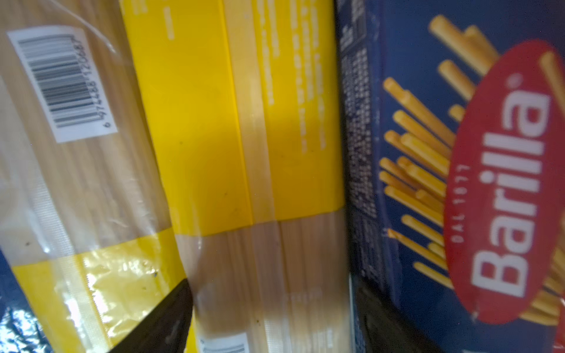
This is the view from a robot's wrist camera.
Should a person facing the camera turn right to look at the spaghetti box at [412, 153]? no
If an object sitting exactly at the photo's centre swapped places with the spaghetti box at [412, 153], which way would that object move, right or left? right
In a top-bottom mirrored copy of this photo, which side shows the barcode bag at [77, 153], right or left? left
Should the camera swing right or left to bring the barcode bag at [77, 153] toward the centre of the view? left
